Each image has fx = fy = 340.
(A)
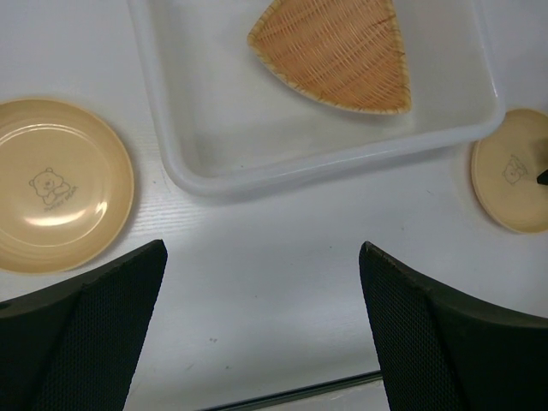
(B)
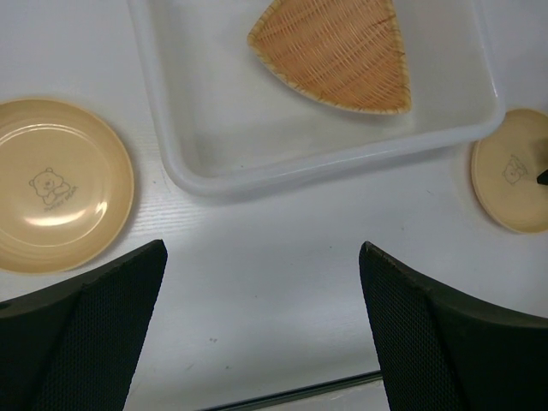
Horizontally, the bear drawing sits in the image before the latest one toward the left.
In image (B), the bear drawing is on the left.
